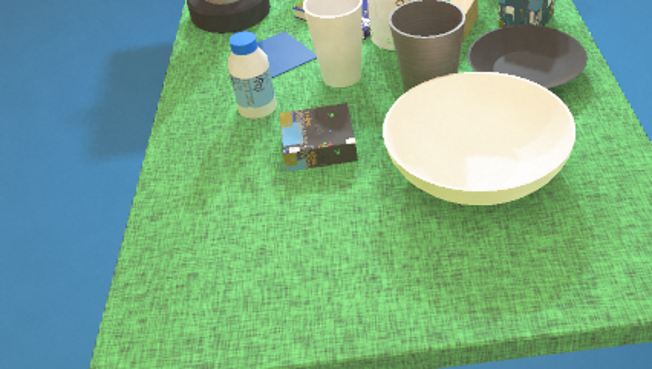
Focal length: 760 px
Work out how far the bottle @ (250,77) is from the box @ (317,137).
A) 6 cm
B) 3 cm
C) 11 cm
C)
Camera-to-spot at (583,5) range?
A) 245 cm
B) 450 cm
A)
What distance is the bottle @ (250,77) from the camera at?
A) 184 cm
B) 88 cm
B)
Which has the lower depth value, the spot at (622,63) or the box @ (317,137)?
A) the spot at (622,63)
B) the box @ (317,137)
B)
